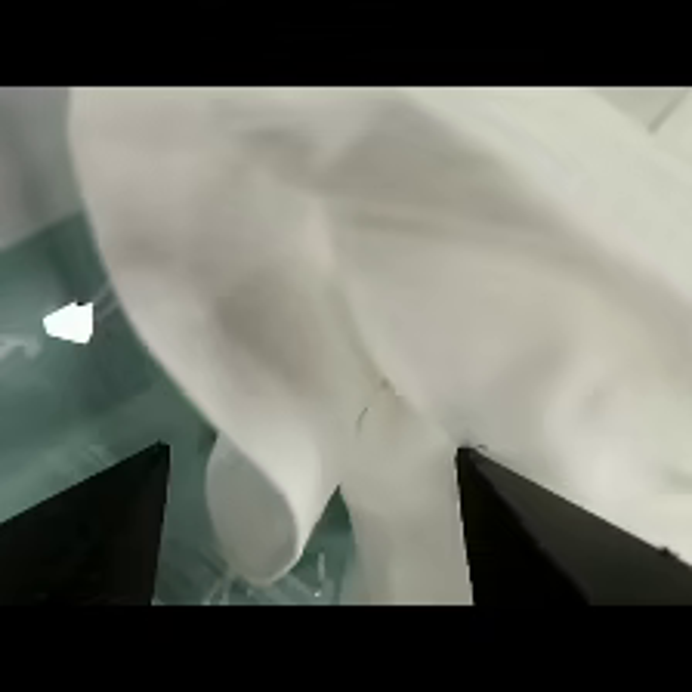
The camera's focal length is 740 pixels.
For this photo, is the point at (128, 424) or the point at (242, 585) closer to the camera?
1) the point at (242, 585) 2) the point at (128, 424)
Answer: 2
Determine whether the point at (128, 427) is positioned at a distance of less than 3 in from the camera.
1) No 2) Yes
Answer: 1
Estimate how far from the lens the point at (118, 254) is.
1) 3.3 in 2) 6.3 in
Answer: 2
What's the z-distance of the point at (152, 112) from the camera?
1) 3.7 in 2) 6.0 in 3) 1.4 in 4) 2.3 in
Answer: 2
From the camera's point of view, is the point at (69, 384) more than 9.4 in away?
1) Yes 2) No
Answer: 2
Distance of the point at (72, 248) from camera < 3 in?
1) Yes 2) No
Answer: 2
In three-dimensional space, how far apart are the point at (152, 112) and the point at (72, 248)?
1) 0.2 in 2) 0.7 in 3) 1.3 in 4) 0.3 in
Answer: 3
